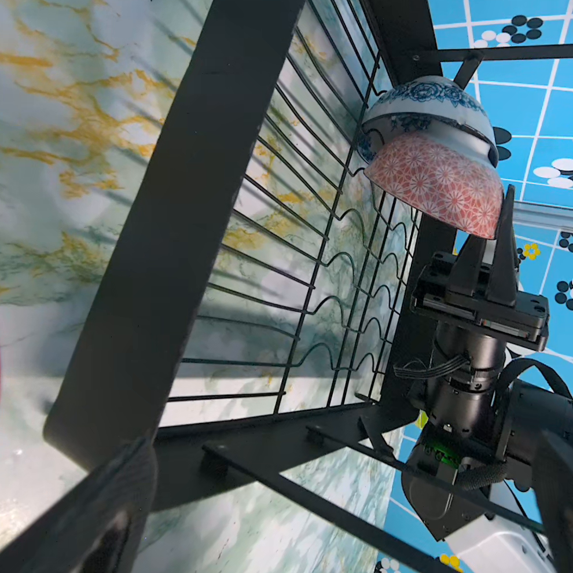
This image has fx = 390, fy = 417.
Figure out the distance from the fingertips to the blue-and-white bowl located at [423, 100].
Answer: About 0.258 m.
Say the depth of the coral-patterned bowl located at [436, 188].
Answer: About 0.279 m.
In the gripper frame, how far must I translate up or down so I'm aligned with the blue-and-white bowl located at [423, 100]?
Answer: Up 0.040 m.
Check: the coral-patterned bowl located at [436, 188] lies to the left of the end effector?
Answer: No.
